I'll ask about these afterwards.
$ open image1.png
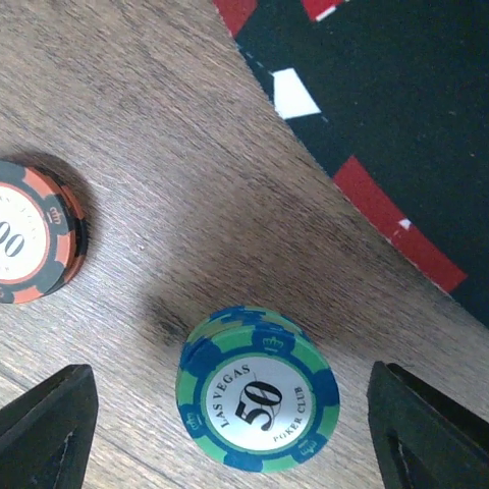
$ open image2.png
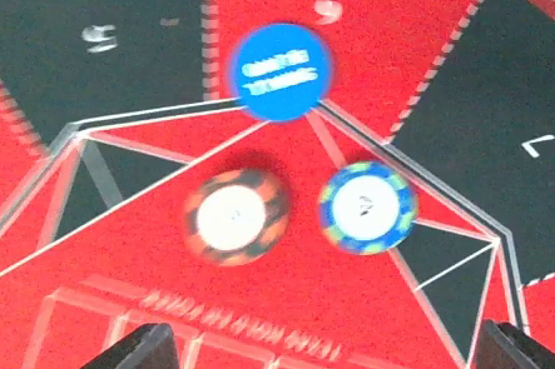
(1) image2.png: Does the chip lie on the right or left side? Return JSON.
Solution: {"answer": "right"}
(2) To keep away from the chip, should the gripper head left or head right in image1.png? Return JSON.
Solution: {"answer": "right"}
